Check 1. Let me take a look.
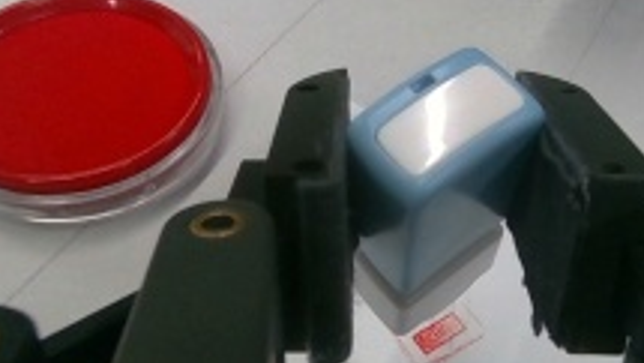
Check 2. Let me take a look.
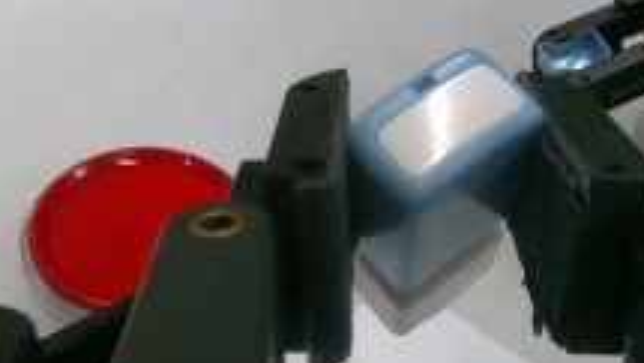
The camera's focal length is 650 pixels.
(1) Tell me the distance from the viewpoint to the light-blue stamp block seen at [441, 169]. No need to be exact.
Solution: Approx. 9 cm
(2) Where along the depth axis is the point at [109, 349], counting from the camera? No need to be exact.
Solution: Approx. 7 cm
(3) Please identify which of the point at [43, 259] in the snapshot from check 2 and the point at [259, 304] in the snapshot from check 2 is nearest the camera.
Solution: The point at [259, 304] in the snapshot from check 2
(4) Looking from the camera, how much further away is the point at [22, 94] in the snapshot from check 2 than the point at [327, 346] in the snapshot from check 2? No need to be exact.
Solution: Approx. 21 cm
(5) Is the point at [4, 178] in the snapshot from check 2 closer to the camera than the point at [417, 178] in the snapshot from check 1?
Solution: No
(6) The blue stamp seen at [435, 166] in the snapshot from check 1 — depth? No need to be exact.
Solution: Approx. 8 cm
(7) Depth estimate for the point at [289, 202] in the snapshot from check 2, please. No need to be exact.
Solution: Approx. 8 cm
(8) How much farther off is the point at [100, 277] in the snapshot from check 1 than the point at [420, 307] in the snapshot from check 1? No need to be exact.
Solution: Approx. 7 cm
